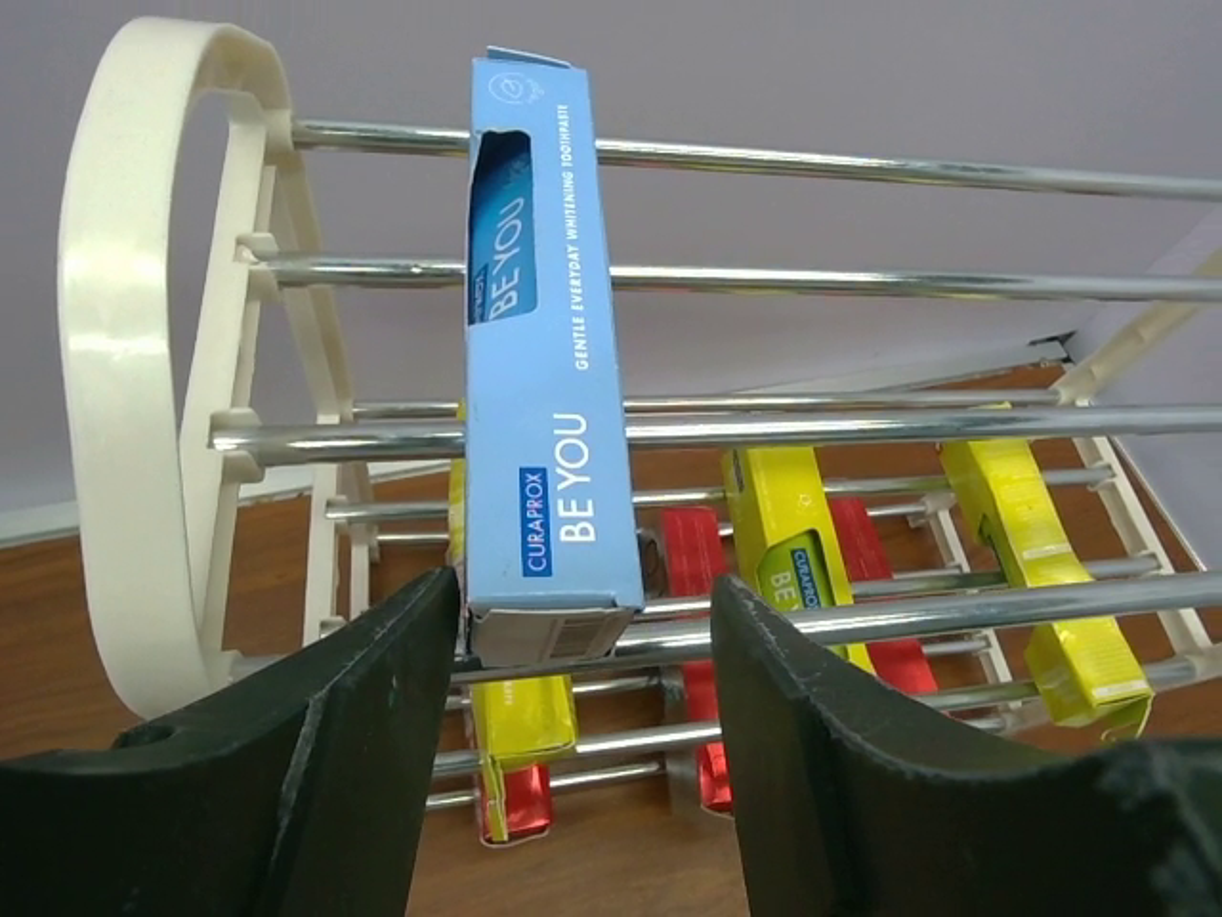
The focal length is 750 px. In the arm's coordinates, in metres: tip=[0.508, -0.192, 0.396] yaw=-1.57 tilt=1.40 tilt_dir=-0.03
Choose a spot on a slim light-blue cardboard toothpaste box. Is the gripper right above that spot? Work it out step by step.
Slim light-blue cardboard toothpaste box: pixel (554, 562)
Going straight down, the gripper lands at: (582, 587)
Error right in the picture ≈ -0.007 m
Error up in the picture ≈ -0.001 m
Picture right, in the arm's axes = (cos(yaw), sin(yaw)) = (cos(-1.57), sin(-1.57)) = (0.001, -1.000)
Picture up, in the arm's axes = (-sin(yaw), cos(yaw)) = (1.000, 0.001)
Move = error right × picture right + error up × picture up = -0.007 × (0.001, -1.000) + (-0.001) × (1.000, 0.001) = (-0.001, 0.007) m
Target = tip + move = (0.508, -0.192) + (-0.001, 0.007) = (0.507, -0.185) m
Distance to move = √((-0.001)² + 0.007²) = 0.007 m
Lined up (within 0.02 m)? 0.007 < 0.02, so yes
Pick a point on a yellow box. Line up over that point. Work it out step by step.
Yellow box: pixel (791, 562)
Going straight down, the gripper lands at: (582, 587)
Error right in the picture ≈ 0.115 m
Error up in the picture ≈ 0.082 m
Picture right, in the arm's axes = (cos(yaw), sin(yaw)) = (cos(-1.57), sin(-1.57)) = (0.001, -1.000)
Picture up, in the arm's axes = (-sin(yaw), cos(yaw)) = (1.000, 0.001)
Move = error right × picture right + error up × picture up = 0.115 × (0.001, -1.000) + 0.082 × (1.000, 0.001) = (0.082, -0.115) m
Target = tip + move = (0.508, -0.192) + (0.082, -0.115) = (0.590, -0.307) m
Distance to move = √(0.082² + (-0.115)²) = 0.141 m
Lined up to begin with (within 0.02 m)? 0.141 ≥ 0.02, so no
